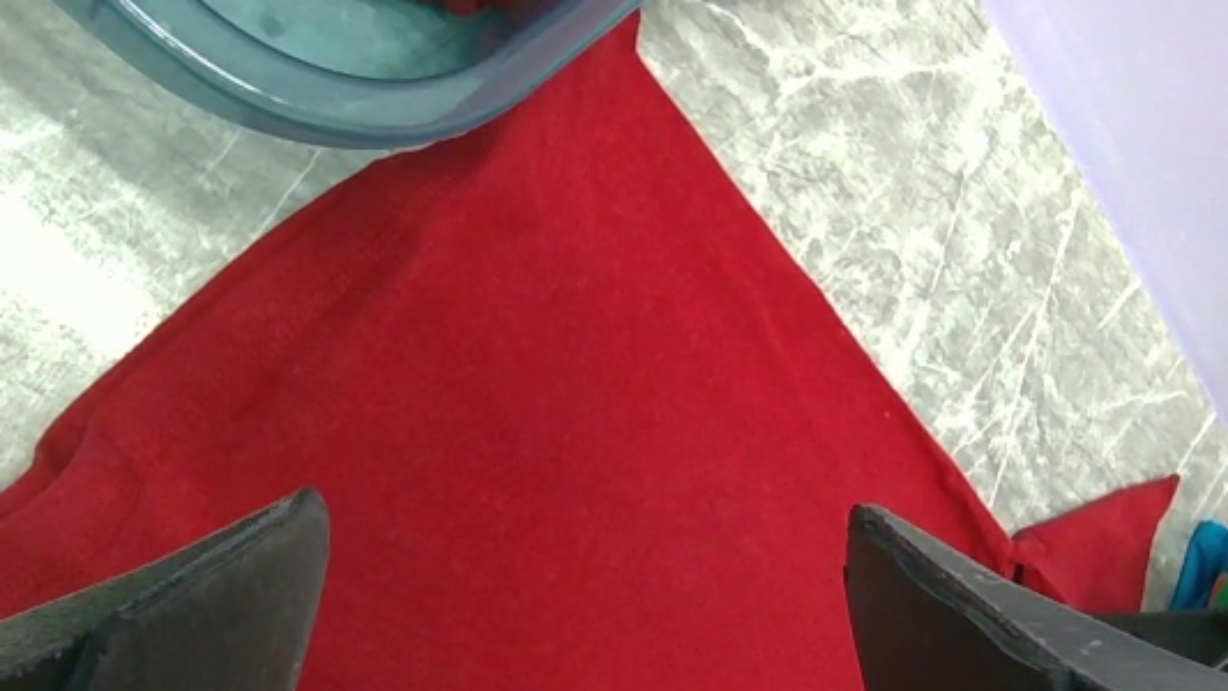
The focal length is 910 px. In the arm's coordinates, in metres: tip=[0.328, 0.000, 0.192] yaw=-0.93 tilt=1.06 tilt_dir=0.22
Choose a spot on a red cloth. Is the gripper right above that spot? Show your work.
Red cloth: at (588, 429)
Where the gripper would land: (279, 481)
Gap right in the image ≈ 0.119 m
Gap up in the image ≈ 0.019 m
Image right, in the arm's axes = (cos(yaw), sin(yaw)) = (cos(-0.93), sin(-0.93)) = (0.598, -0.802)
Image up, in the arm's axes = (-sin(yaw), cos(yaw)) = (0.802, 0.598)
Move = gap right × image right + gap up × image up = 0.119 × (0.598, -0.802) + 0.019 × (0.802, 0.598) = (0.086, -0.084) m
Target = tip + move = (0.328, 0.000) + (0.086, -0.084) = (0.414, -0.084) m
Distance to move = √(0.086² + (-0.084)²) = 0.120 m
Lined up (within 0.02 m)? 0.120 ≥ 0.02, so no
